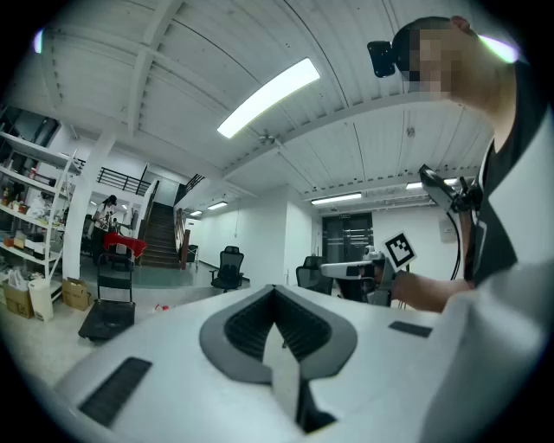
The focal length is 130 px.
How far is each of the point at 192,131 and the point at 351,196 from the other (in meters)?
3.296

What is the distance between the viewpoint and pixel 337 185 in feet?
10.193

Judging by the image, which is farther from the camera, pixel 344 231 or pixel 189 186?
pixel 189 186

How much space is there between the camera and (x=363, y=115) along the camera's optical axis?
43.17 inches

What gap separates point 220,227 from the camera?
490.6cm

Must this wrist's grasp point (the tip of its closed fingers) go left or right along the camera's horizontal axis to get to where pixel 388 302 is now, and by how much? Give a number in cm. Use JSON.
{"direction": "right", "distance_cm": 21.6}

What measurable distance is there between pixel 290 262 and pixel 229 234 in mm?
2397

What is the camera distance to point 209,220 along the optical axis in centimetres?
567.3

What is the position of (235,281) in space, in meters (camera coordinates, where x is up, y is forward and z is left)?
(-1.177, 2.415, 0.802)

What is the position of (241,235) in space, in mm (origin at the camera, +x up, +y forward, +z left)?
(-413, 3953, 1060)

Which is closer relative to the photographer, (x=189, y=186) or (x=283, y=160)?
(x=283, y=160)

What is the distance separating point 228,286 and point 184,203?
179.92 inches

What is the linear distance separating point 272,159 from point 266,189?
125.5 cm

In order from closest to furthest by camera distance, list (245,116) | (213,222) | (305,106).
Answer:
(245,116) < (305,106) < (213,222)

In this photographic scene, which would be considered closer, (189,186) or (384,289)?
(384,289)

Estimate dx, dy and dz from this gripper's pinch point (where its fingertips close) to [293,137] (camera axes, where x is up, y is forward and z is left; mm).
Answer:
(1255, 1538, -238)

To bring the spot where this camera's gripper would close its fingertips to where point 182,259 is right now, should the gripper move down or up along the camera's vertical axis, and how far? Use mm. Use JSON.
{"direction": "down", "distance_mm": 1101}

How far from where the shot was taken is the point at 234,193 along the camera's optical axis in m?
4.103

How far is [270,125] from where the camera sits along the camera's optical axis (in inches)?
64.90

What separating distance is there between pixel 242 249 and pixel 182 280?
1817mm

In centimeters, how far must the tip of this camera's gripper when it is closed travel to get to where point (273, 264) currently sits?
301.5

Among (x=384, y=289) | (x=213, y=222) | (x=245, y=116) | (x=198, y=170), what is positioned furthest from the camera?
(x=213, y=222)

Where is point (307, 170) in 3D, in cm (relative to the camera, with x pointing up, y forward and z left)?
(111.6, 268.2, -69.5)

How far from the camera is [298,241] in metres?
3.399

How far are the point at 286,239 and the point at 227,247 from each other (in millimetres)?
1330

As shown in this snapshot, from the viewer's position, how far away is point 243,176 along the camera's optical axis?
3.026 meters

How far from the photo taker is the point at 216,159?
2.449m
